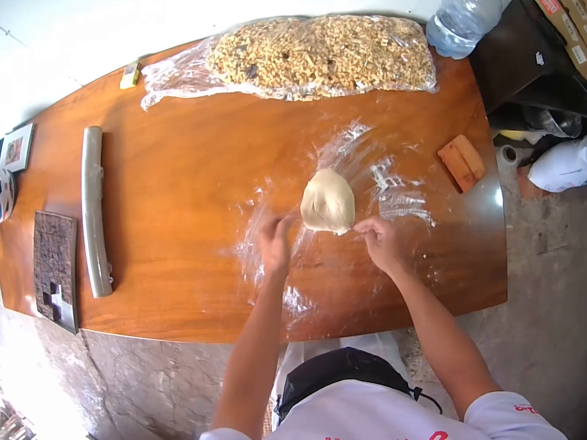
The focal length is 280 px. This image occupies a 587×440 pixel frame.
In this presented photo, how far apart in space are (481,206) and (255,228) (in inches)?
24.02

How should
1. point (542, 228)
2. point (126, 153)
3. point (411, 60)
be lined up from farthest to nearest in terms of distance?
point (542, 228) → point (126, 153) → point (411, 60)

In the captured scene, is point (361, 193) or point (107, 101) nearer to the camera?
point (361, 193)

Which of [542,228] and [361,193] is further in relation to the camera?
[542,228]

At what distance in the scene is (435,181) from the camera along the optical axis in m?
0.638

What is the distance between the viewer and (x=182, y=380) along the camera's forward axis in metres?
1.471

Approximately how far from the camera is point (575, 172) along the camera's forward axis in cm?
84.2

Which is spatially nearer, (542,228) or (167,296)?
(167,296)

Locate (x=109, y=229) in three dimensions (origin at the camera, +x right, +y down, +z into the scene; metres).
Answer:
(-0.563, 0.028, 0.700)

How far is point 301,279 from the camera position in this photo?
64.6cm

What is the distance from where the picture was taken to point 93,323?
683mm

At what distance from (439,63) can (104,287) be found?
1189 millimetres

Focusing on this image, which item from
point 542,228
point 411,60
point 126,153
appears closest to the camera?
point 411,60

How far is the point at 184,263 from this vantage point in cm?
68.1

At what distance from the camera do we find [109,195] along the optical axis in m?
0.706

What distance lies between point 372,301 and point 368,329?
81mm

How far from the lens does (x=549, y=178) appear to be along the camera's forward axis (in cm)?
113.8

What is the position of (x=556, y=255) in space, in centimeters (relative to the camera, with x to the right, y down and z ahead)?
(184.2, 25.6, 126.0)

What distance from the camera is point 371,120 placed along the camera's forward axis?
0.655 metres

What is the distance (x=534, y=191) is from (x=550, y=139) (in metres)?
0.363

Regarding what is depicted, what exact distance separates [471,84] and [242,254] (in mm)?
834

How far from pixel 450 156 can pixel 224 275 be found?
660 millimetres

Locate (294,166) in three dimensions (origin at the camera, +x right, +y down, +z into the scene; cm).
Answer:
(0.2, -13.2, 67.0)
